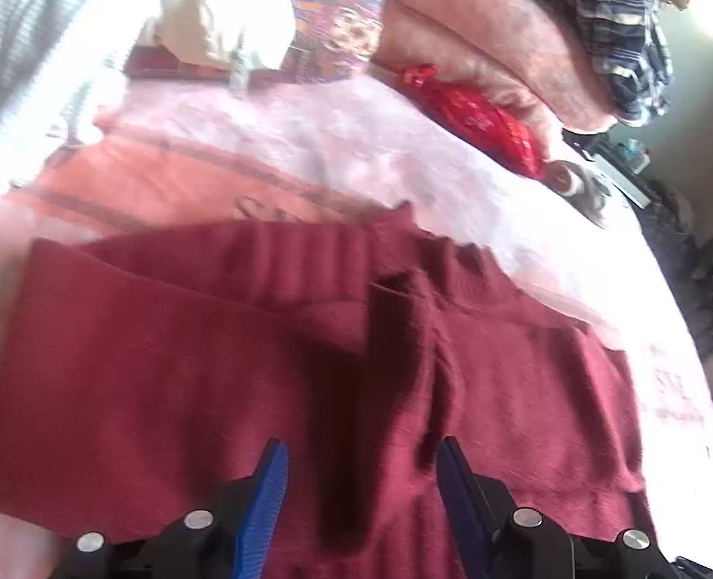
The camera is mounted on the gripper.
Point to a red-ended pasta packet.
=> No red-ended pasta packet visible.
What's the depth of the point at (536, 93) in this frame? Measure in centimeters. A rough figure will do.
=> 62
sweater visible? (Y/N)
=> Y.
